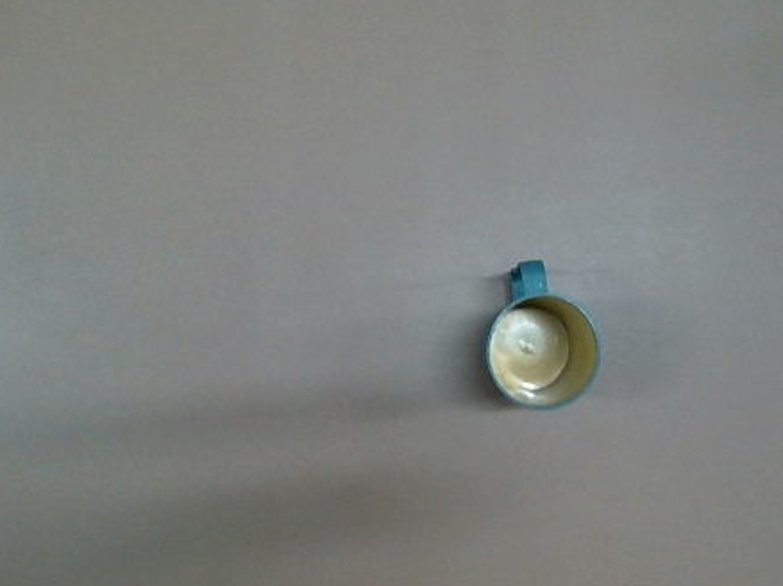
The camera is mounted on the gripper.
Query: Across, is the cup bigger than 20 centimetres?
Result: No.
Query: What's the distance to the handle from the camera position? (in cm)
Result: ~52.6 centimetres.
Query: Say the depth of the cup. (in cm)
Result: ~58.3 centimetres.
